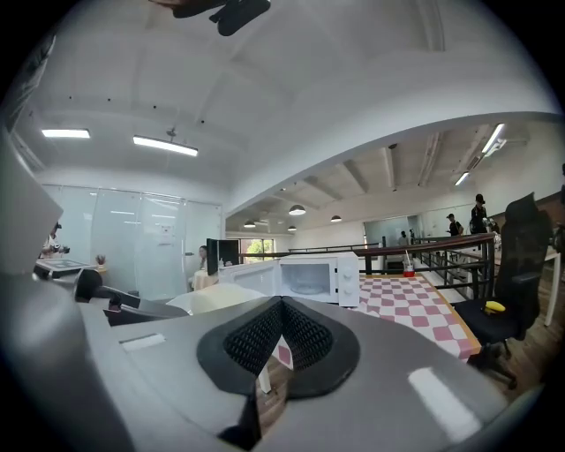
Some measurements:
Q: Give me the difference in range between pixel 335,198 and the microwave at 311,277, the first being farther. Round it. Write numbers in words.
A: Fourteen feet
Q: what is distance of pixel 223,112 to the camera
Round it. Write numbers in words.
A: Seven feet
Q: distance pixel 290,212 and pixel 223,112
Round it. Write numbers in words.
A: Ten feet
